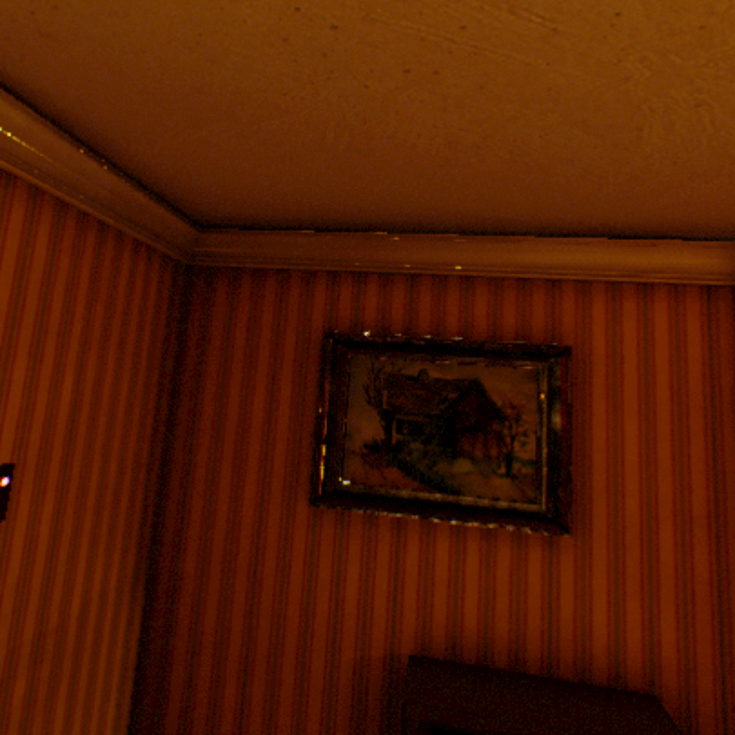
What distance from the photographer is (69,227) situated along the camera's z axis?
97.1 inches

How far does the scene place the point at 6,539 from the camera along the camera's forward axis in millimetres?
2349

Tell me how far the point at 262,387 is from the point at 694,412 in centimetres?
239

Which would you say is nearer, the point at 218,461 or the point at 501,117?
the point at 501,117

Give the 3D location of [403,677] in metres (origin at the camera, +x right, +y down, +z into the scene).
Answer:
(0.18, 1.61, 3.38)

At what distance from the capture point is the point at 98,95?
1.88m

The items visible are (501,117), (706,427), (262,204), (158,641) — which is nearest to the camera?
(501,117)

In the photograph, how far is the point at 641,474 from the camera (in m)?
3.27

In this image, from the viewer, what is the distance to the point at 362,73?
5.48 feet

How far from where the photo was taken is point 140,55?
1.62 meters

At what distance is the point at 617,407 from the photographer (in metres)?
3.30

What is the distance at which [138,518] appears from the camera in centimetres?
340

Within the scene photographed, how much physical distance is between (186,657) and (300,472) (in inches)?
48.0

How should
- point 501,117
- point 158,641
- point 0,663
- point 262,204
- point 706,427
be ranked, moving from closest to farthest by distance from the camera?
point 501,117 → point 0,663 → point 262,204 → point 706,427 → point 158,641

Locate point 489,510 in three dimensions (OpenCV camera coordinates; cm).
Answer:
(65, 74, 333)

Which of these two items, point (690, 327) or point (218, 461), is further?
point (218, 461)

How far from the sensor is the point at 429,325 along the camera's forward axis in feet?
11.3

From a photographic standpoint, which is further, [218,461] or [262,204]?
[218,461]

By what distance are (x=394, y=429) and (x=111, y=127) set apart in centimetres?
216

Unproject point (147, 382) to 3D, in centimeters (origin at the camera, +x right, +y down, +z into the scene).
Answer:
(-127, 7, 332)

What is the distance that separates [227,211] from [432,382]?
5.02 feet

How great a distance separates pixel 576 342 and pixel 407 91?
2015 mm

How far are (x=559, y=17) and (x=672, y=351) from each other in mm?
2358
